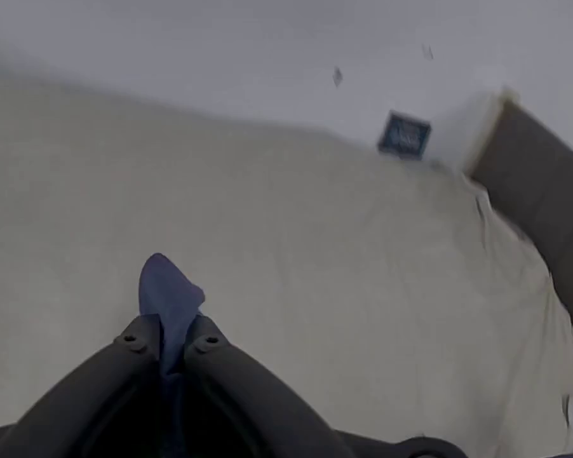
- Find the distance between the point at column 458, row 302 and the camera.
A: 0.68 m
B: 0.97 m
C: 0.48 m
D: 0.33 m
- A
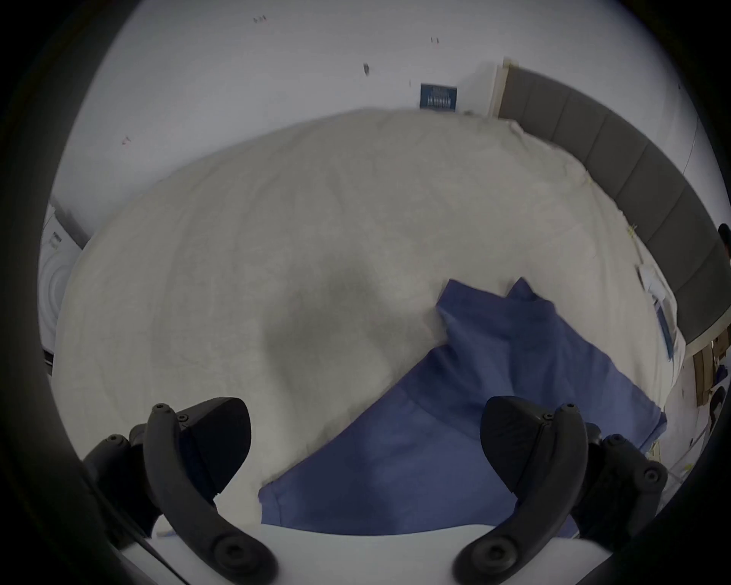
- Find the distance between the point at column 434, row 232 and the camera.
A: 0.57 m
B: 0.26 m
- B
